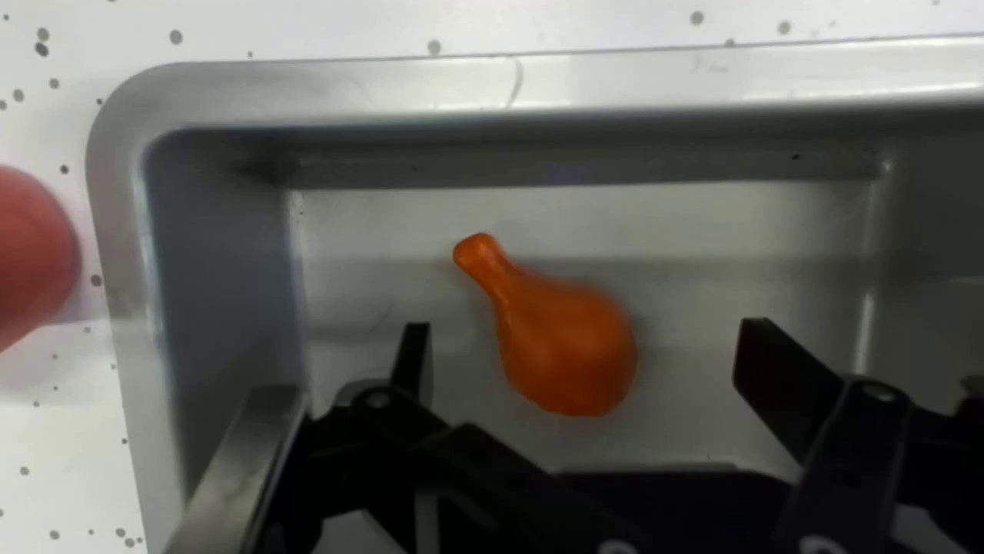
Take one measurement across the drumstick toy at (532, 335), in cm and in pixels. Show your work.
Actual size ≈ 3.7 cm
Endpoints: (509, 383), (561, 278)
Size in the image = √((561 − 509)² + (383 − 278)²) = 117 px
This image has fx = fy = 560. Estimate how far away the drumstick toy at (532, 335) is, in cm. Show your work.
Distance from the camera = focal length × actual size ÷ size in the image = 560 × 3.7 ÷ 117 = 17.7 cm
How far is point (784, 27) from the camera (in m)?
0.18
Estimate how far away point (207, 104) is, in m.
0.14
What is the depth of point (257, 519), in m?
0.08
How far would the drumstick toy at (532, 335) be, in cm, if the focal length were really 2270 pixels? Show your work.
Distance from the camera = focal length × actual size ÷ size in the image = 2270 × 3.7 ÷ 117 = 71.8 cm
